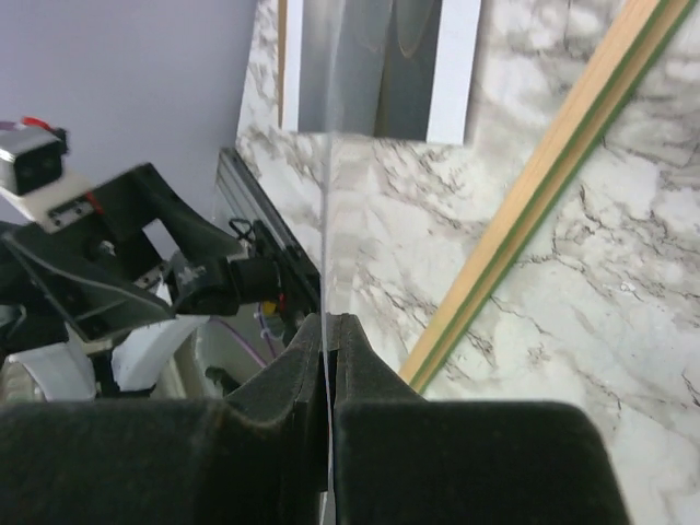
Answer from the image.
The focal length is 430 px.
[INFO] relative depth pixel 510,197 wrt pixel 622,206: 35mm.
[INFO] camera range to pixel 555,185: 253mm.
[INFO] closer to viewer pixel 278,85 vs pixel 505,190: Pixel 505,190.
